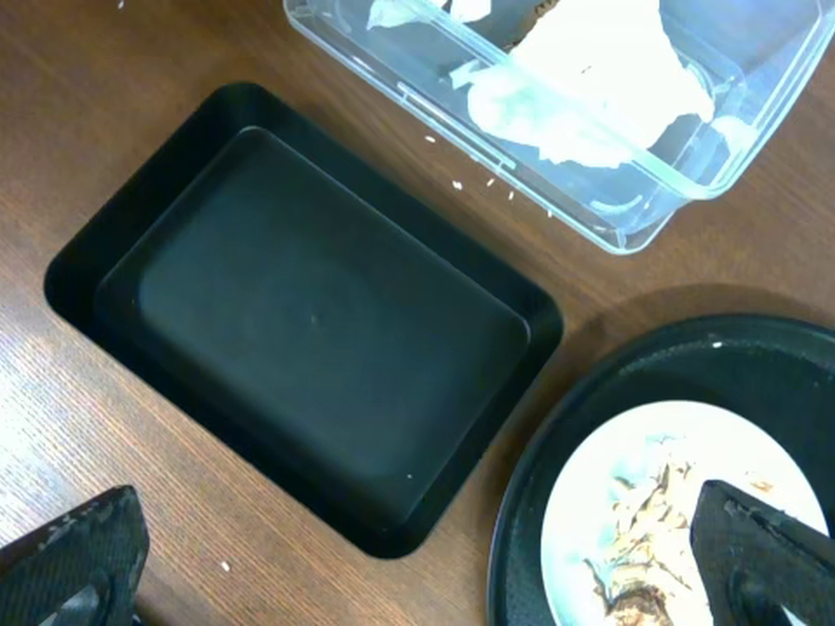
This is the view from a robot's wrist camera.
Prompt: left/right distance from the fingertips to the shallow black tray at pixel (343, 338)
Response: left by 0.053 metres

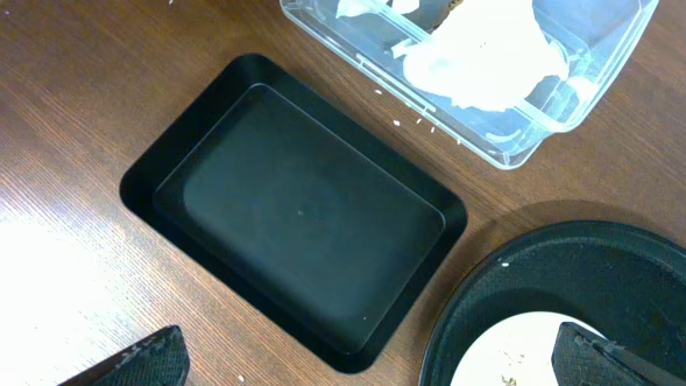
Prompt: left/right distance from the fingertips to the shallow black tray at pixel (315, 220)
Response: left by 0.058 metres

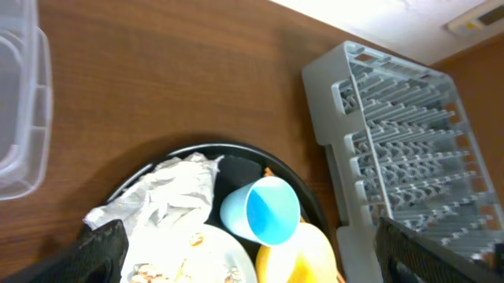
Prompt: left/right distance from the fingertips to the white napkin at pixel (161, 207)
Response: left by 0.093 metres

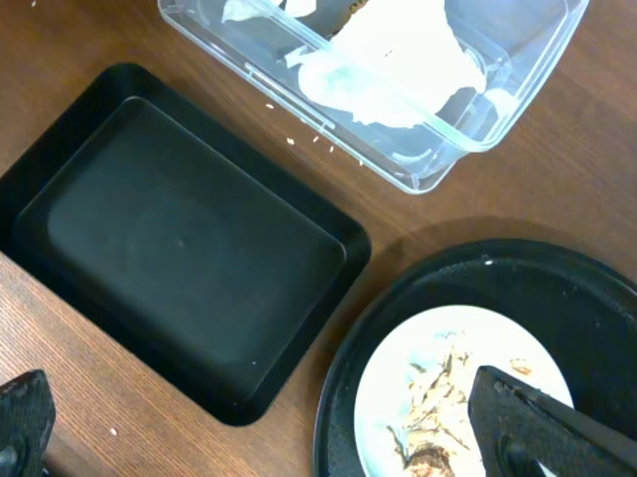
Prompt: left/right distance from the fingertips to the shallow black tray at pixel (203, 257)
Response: left by 0.053 metres

